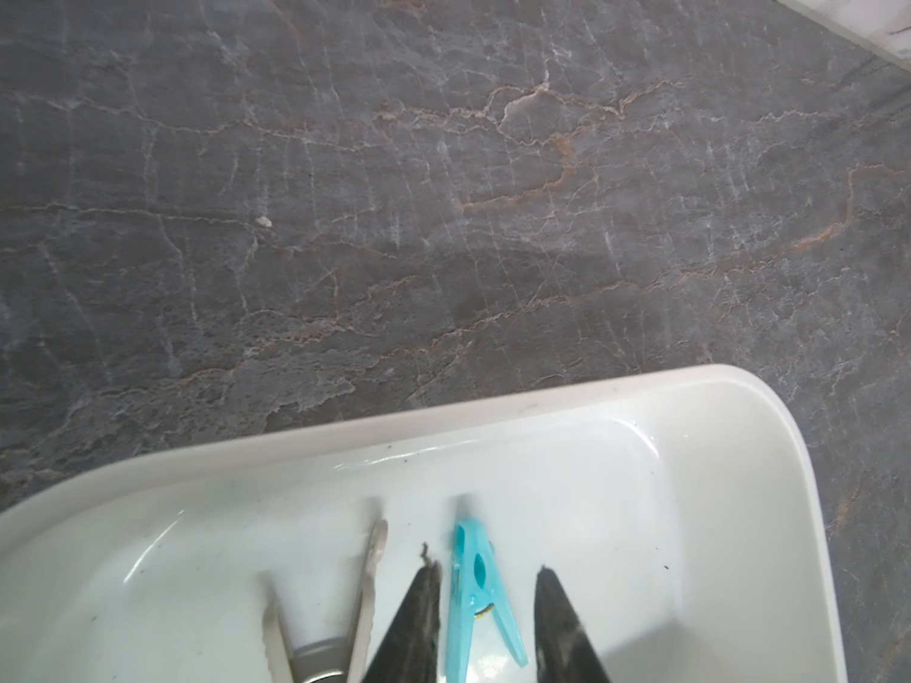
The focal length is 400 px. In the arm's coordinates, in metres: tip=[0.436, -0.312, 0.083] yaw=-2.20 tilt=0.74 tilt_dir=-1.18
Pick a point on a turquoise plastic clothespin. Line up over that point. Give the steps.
Turquoise plastic clothespin: pixel (460, 613)
Going straight down, the gripper lands at: (413, 524)
Offset right in the picture ~ 0.016 m
Offset up in the picture ~ -0.028 m
Picture right, in the arm's axes = (cos(yaw), sin(yaw)) = (cos(-2.20), sin(-2.20)) = (-0.589, -0.808)
Picture up, in the arm's axes = (-sin(yaw), cos(yaw)) = (0.808, -0.589)
Move = offset right * picture right + offset up * picture up = 0.016 * (-0.589, -0.808) + (-0.028) * (0.808, -0.589) = (-0.032, 0.004) m
New position = tip + move = (0.436, -0.312) + (-0.032, 0.004) = (0.404, -0.308) m
Distance to move = sqrt((-0.032)**2 + 0.004**2) = 0.032 m
Already lined up (within 0.02 m)? 0.032 >= 0.02, so no
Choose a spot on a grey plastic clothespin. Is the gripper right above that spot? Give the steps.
Grey plastic clothespin: pixel (365, 587)
Going straight down, the gripper lands at: (413, 524)
Offset right in the picture ~ -0.017 m
Offset up in the picture ~ -0.017 m
Picture right, in the arm's axes = (cos(yaw), sin(yaw)) = (cos(-2.20), sin(-2.20)) = (-0.589, -0.808)
Picture up, in the arm's axes = (-sin(yaw), cos(yaw)) = (0.808, -0.589)
Move = offset right * picture right + offset up * picture up = -0.017 * (-0.589, -0.808) + (-0.017) * (0.808, -0.589) = (-0.004, 0.024) m
New position = tip + move = (0.436, -0.312) + (-0.004, 0.024) = (0.432, -0.288) m
Distance to move = sqrt((-0.004)**2 + 0.024**2) = 0.024 m
Lined up (within 0.02 m)? 0.024 >= 0.02, so no
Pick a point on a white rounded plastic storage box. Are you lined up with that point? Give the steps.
White rounded plastic storage box: pixel (795, 449)
Going straight down, the gripper lands at: (413, 524)
Offset right in the picture ~ 0.122 m
Offset up in the picture ~ 0.026 m
Picture right, in the arm's axes = (cos(yaw), sin(yaw)) = (cos(-2.20), sin(-2.20)) = (-0.589, -0.808)
Picture up, in the arm's axes = (-sin(yaw), cos(yaw)) = (0.808, -0.589)
Move = offset right * picture right + offset up * picture up = 0.122 * (-0.589, -0.808) + 0.026 * (0.808, -0.589) = (-0.051, -0.114) m
New position = tip + move = (0.436, -0.312) + (-0.051, -0.114) = (0.385, -0.426) m
Distance to move = sqrt((-0.051)**2 + (-0.114)**2) = 0.125 m
Lined up (within 0.02 m)? 0.125 >= 0.02, so no
